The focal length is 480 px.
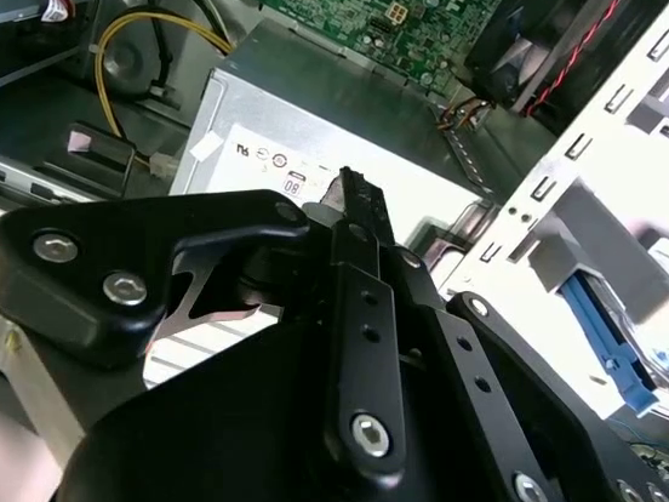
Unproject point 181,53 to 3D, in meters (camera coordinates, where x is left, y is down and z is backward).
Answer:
(0.109, -0.140, -0.332)

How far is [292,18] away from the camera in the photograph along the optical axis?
31.4 centimetres

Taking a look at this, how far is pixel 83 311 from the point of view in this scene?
0.220 feet

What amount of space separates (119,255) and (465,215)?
180 millimetres

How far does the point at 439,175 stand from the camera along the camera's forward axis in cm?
22.0

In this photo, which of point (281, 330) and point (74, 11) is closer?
point (281, 330)

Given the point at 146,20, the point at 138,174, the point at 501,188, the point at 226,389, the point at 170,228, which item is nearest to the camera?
the point at 226,389

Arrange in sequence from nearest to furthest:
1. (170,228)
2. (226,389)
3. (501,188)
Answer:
1. (226,389)
2. (170,228)
3. (501,188)

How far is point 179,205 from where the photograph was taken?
3.84 inches

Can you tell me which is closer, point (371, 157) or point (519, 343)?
point (519, 343)

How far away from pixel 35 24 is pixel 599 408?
2.052 ft

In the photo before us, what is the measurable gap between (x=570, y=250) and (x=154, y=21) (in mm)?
361

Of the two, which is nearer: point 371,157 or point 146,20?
point 371,157

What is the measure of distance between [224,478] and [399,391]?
0.03 m

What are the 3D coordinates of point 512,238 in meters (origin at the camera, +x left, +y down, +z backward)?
(-0.081, -0.006, -0.222)

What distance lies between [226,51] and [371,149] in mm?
155

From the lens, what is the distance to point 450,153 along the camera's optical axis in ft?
0.85

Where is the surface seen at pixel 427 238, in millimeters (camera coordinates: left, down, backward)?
(-45, -6, -234)

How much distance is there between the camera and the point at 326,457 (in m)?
0.06

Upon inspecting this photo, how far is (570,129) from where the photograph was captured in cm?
19.2

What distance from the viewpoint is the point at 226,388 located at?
0.07 metres

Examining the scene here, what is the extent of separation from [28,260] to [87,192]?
0.548 feet

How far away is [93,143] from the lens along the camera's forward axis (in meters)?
0.22
